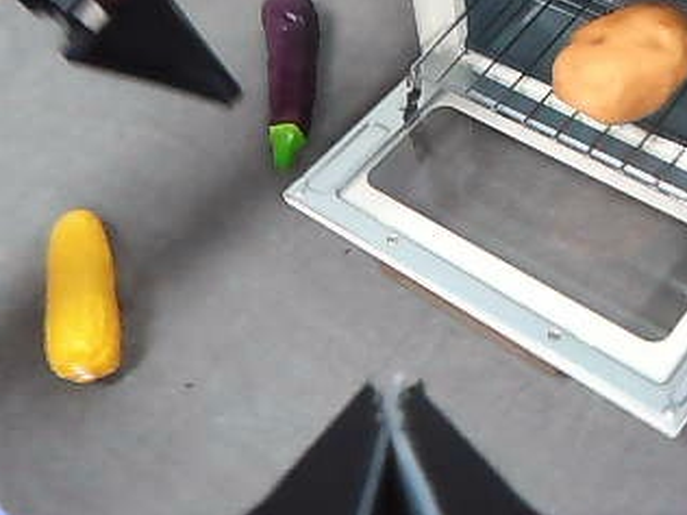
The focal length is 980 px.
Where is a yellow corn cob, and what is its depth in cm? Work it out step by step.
Position in the image: (79, 335)
Edges: (46, 295), (116, 295)
Apparent span = 116 - 46 = 70 px
Real span ≈ 4.3 cm
Depth = focal length · real span / apparent span = 980 · 4.3 / 70 = 60.2 cm
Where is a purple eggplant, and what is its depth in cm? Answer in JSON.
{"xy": [290, 16], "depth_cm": 75.4}
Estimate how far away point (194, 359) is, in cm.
63.6
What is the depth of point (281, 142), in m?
0.709
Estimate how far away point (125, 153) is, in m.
0.746
